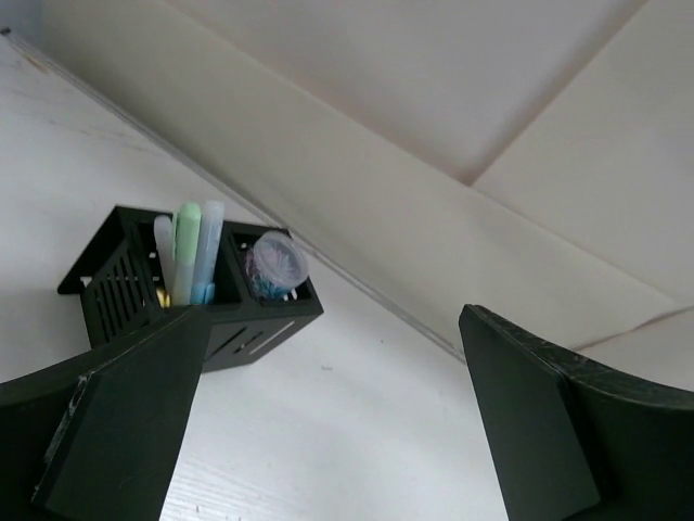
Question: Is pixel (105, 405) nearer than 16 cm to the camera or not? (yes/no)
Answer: Yes

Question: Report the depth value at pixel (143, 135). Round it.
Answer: Looks like 59 cm.

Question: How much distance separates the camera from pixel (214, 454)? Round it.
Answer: It's 41 cm away.

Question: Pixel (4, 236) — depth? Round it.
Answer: The depth is 38 cm.

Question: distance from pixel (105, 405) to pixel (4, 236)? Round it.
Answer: About 39 cm.

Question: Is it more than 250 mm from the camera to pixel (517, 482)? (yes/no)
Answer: No

